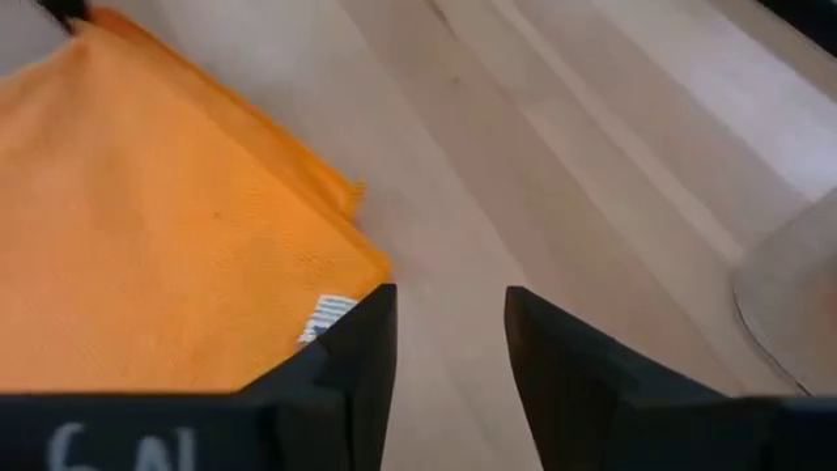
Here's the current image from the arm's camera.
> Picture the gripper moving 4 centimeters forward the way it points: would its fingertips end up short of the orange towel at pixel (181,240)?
yes
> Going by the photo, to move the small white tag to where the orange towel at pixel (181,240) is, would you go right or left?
left
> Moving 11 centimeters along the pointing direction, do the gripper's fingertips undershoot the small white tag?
no
